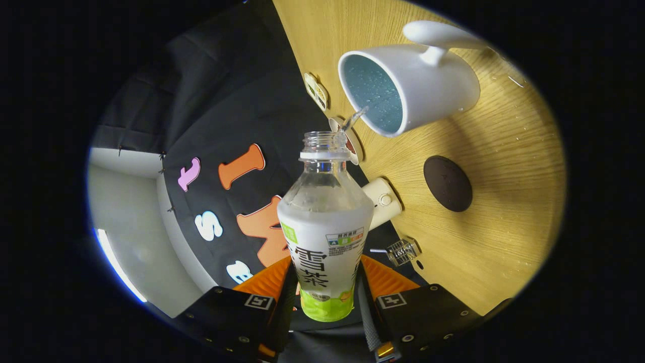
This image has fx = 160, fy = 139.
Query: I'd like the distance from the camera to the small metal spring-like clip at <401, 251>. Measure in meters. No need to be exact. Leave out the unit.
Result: 0.46
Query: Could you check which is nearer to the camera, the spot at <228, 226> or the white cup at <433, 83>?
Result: white cup at <433, 83>
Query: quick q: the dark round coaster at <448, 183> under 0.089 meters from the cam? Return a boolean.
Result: False
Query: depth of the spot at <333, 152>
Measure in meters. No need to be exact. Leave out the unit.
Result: 0.09
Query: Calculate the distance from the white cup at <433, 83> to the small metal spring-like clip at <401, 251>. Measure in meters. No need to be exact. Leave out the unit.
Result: 0.53
